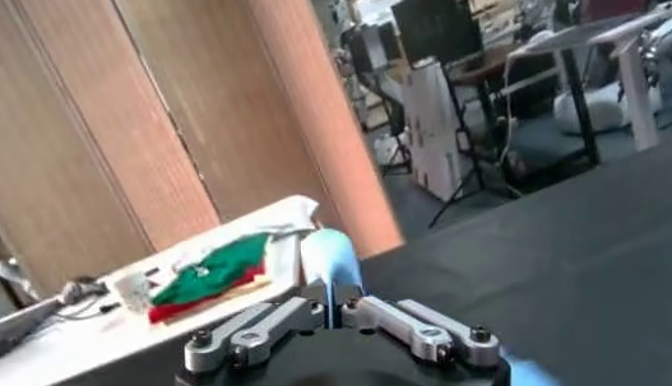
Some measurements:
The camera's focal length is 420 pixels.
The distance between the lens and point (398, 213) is 2951 mm.
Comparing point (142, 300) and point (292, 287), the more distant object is point (142, 300).
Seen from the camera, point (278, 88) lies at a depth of 1860 mm.
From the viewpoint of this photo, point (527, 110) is 3840 mm away.
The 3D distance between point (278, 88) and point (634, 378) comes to 1719 mm.
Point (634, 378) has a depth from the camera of 324 mm.
